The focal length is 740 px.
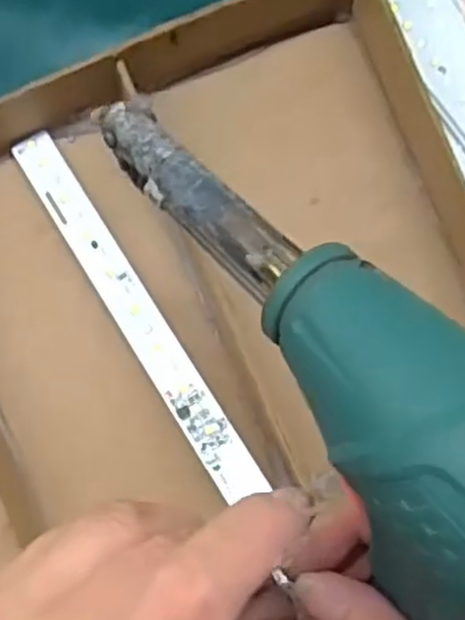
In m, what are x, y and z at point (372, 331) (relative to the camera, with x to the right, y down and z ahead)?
(0.028, 0.006, 0.153)

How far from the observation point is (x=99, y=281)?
31.4 centimetres

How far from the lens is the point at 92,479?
11.73 inches

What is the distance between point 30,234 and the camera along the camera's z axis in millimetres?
328

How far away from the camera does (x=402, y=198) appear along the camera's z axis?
0.33 metres

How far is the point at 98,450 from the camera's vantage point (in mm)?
303

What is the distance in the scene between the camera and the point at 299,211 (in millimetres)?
336

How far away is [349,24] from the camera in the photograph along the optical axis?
35.1 centimetres

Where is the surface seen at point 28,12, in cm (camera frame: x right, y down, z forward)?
(-9.3, -13.0, 35.2)

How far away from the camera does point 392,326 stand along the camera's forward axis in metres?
0.15

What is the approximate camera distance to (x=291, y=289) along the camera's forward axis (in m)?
0.16
